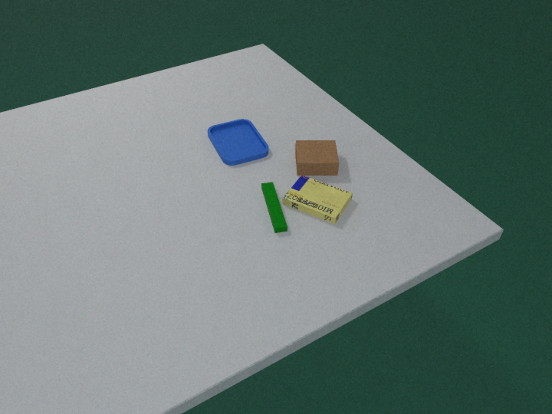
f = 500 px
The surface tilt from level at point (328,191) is 0°.
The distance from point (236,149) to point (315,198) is 239 mm.
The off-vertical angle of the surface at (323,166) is 3°.
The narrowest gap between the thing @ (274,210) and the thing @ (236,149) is 90 mm.
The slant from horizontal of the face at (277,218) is 0°.
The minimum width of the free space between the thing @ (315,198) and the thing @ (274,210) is 7 mm.
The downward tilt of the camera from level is 43°.
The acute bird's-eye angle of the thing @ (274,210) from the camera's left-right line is 78°.
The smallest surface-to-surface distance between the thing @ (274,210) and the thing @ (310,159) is 61 mm.
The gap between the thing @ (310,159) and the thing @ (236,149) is 58 mm.
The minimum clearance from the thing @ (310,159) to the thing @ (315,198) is 16 mm.
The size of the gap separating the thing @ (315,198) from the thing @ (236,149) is 109 mm.
